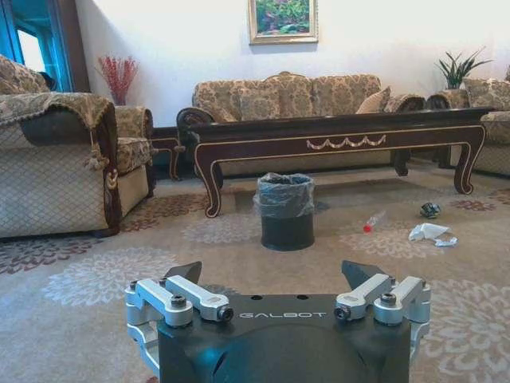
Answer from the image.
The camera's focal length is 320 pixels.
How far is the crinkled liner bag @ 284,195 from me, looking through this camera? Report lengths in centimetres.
120.6 centimetres
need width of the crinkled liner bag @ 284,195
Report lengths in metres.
0.227 metres
